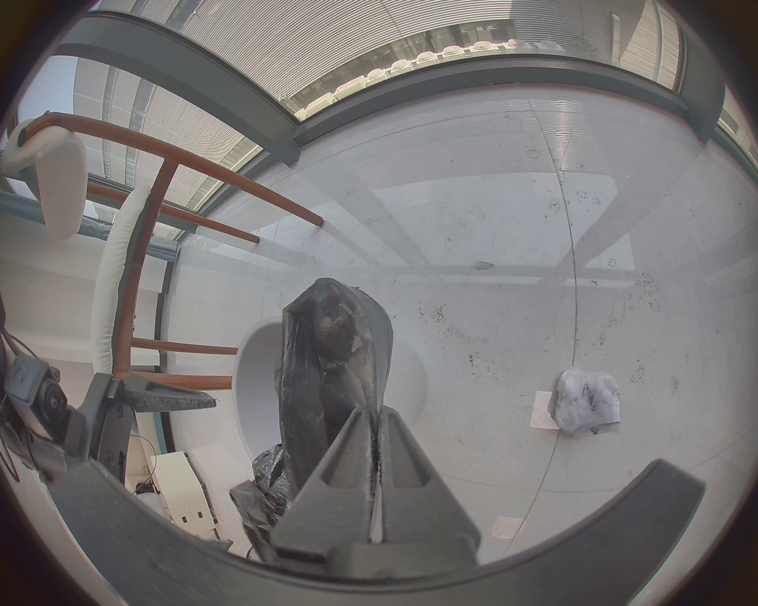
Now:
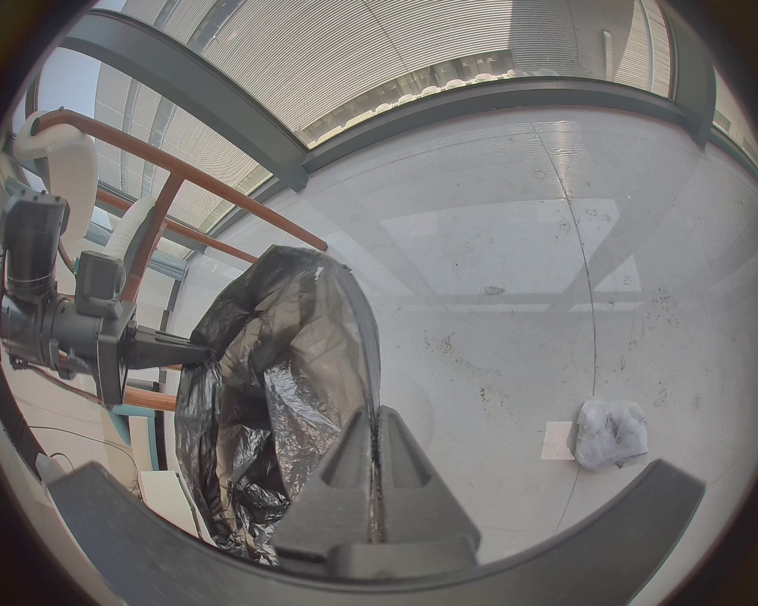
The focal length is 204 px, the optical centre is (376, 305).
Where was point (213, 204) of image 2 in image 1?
[200, 181]
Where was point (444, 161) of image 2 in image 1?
[439, 136]
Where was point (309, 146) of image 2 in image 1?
[299, 116]
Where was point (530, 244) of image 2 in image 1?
[520, 222]
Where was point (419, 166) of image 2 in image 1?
[413, 140]
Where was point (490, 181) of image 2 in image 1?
[484, 158]
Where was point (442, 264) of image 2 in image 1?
[435, 239]
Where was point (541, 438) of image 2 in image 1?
[524, 402]
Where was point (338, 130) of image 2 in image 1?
[329, 100]
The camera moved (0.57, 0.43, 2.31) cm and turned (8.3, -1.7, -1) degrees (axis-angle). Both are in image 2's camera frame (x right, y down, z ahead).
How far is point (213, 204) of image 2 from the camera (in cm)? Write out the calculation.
In image 1: (200, 181)
Lens distortion: too large to triangulate
Depth by eye: about 105.2 cm
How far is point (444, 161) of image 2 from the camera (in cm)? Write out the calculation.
In image 1: (439, 136)
Lens distortion: too large to triangulate
Depth by eye: about 40.4 cm
